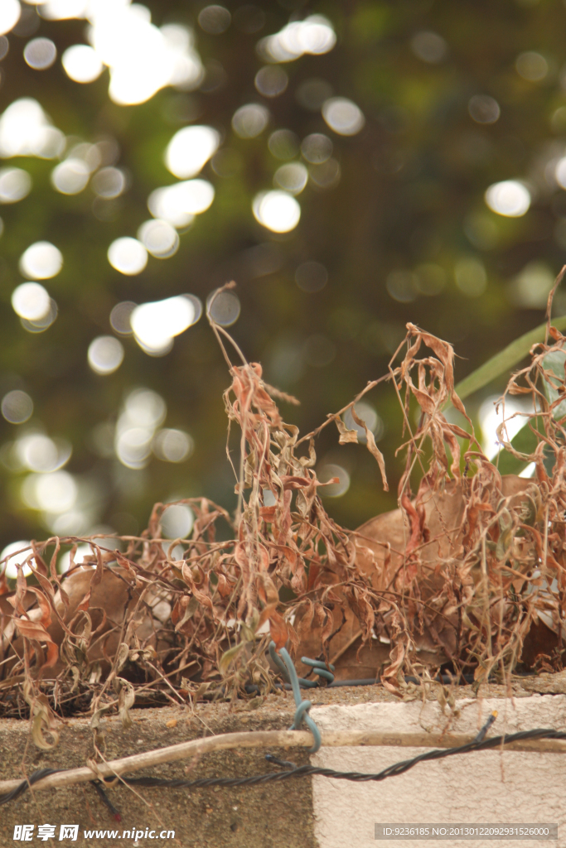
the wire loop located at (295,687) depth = 57.3 centimetres
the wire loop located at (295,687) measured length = 7.0 centimetres
